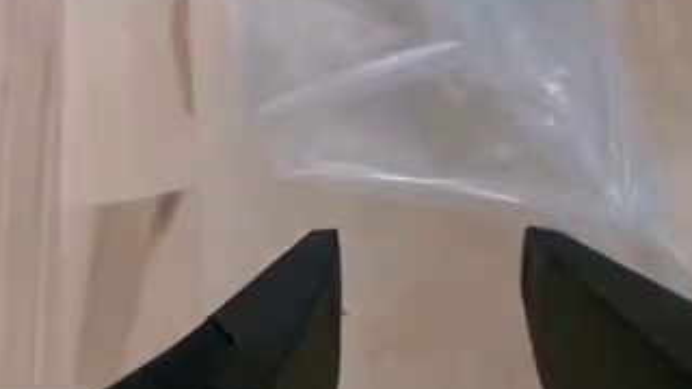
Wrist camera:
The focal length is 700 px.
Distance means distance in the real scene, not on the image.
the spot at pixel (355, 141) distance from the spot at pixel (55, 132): 9 cm.
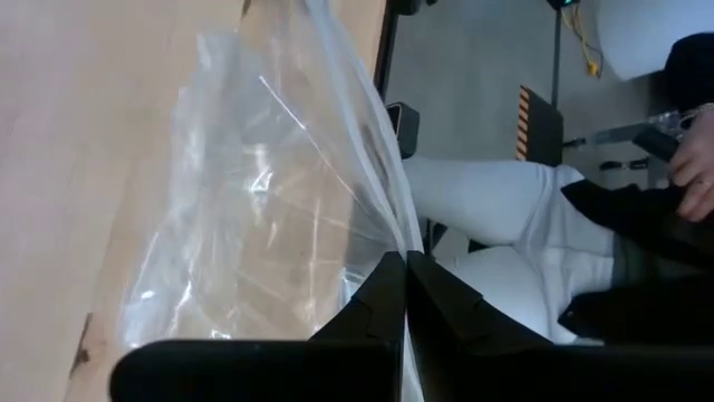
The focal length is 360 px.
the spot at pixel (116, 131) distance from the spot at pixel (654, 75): 427 cm.
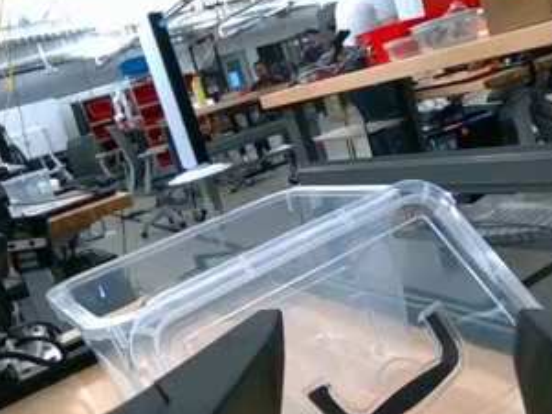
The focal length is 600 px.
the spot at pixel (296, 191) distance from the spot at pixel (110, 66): 461 cm.
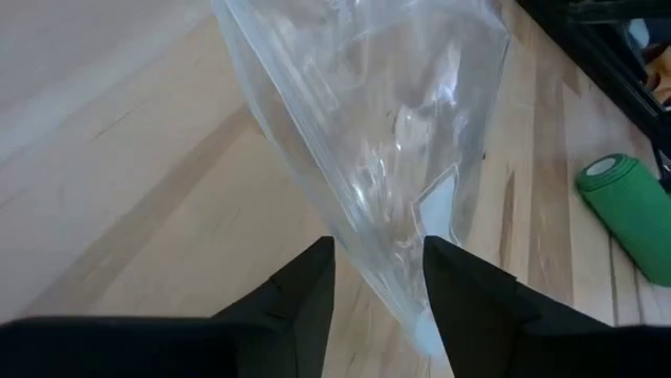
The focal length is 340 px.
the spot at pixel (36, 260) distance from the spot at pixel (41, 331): 8 cm.
